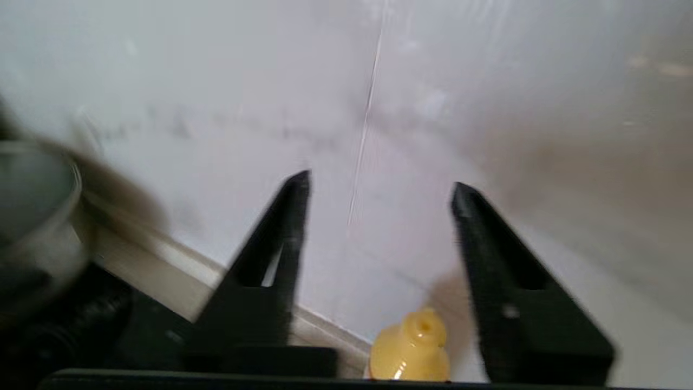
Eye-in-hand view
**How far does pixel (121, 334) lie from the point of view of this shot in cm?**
43.0 centimetres

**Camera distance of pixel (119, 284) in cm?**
46.4 centimetres

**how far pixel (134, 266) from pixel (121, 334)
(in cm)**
8.4 centimetres

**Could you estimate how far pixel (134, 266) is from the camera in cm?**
46.2 centimetres

